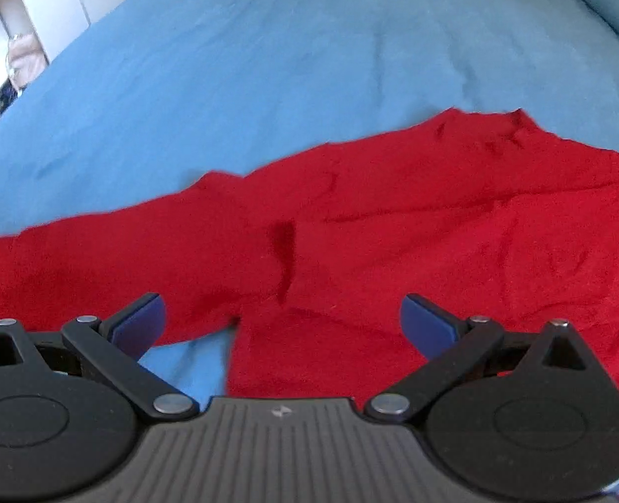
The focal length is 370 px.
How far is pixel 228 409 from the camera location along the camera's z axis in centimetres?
5.9

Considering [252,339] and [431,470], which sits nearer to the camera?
[431,470]

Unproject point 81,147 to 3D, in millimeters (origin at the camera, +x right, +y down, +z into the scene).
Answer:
(-288, -128, 390)

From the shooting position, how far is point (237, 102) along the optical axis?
43.3 centimetres

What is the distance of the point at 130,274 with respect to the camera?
0.278 meters

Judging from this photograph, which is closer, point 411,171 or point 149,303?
point 149,303

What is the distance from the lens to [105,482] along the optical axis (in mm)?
40

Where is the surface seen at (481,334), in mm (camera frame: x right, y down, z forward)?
(43, 21, 85)

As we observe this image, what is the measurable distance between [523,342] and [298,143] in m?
0.339

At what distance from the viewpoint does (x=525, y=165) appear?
32.6cm

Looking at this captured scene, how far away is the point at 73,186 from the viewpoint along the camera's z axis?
35.3 cm

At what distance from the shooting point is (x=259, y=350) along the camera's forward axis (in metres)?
0.250

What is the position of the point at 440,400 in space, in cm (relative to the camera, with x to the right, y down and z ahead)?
(2.5, 2.8, 6.2)

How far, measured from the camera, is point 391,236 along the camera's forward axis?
30.3 cm

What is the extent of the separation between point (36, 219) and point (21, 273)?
0.271 ft

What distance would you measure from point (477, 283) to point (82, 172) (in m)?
0.424

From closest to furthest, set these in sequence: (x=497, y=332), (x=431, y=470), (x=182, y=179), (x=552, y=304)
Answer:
(x=431, y=470)
(x=497, y=332)
(x=552, y=304)
(x=182, y=179)

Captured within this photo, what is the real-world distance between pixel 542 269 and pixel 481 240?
0.062m

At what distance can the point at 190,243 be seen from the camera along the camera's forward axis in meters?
0.294

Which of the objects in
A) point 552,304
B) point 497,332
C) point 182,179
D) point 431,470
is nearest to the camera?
point 431,470

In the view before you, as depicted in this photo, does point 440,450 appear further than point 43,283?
No

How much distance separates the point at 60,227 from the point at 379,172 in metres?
0.313

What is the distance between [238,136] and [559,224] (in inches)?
13.84
